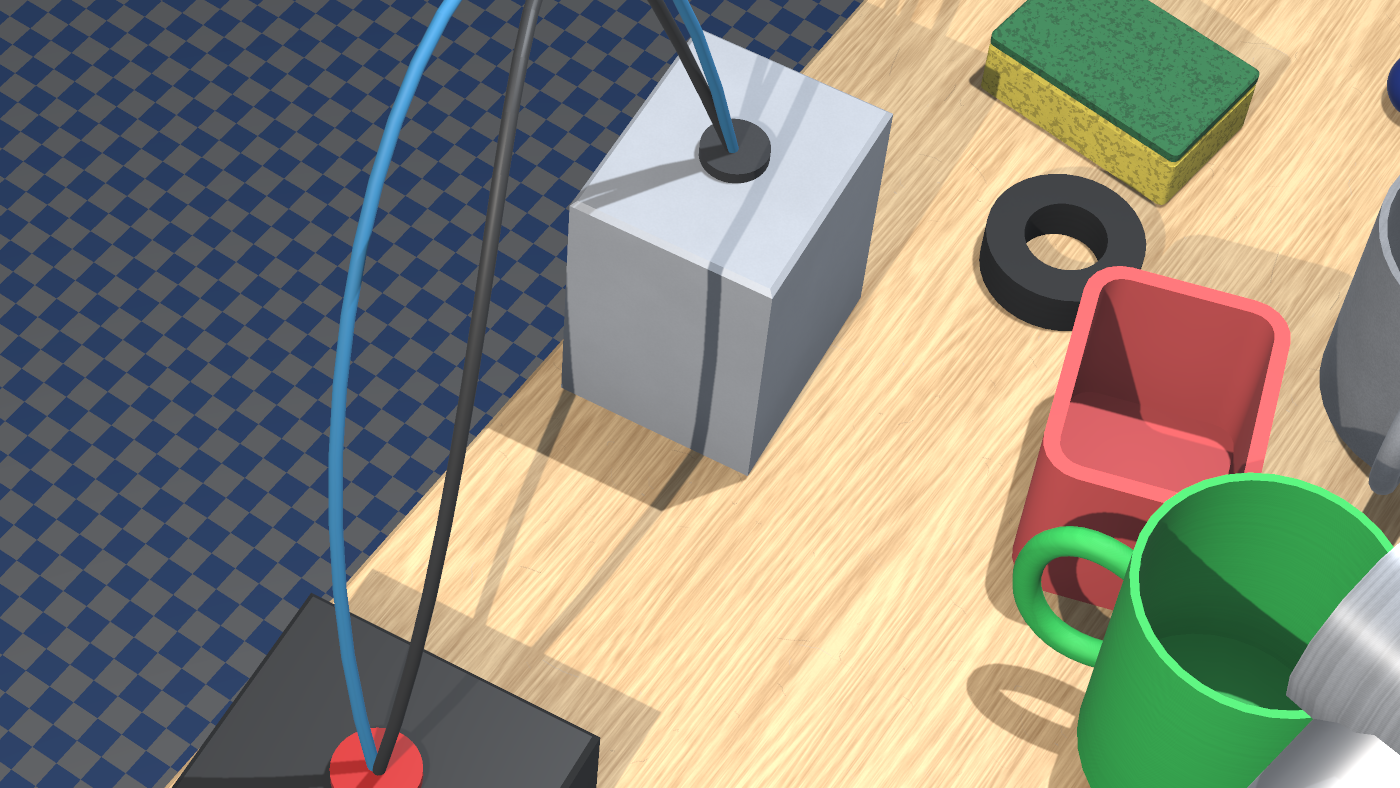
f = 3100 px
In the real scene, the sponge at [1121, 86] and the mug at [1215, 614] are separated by 229 mm, point to point.
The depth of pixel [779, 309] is 1053 mm.
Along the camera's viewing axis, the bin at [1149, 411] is 1151 mm out.
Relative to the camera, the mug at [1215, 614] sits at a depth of 1085 mm.
